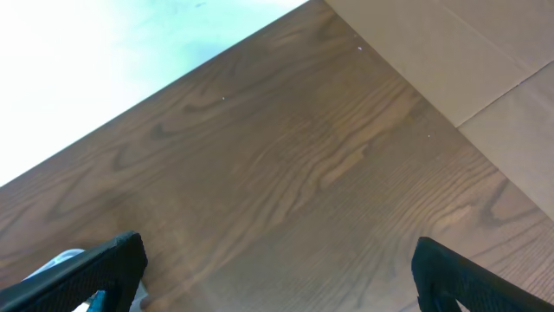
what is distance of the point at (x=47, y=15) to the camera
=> ~34.3 centimetres
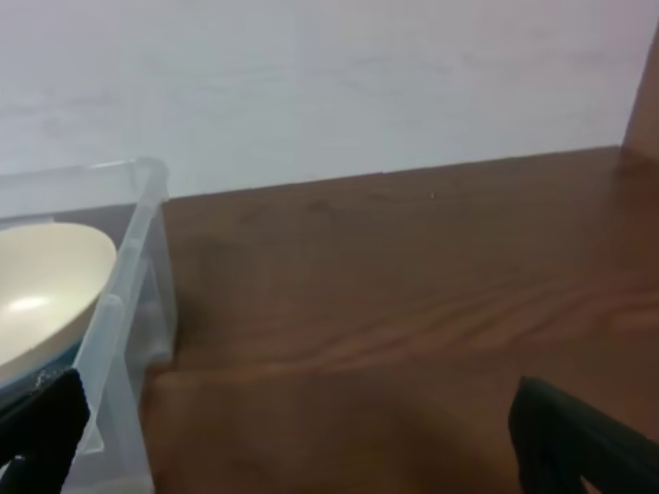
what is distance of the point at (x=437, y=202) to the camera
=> ~55.3 centimetres
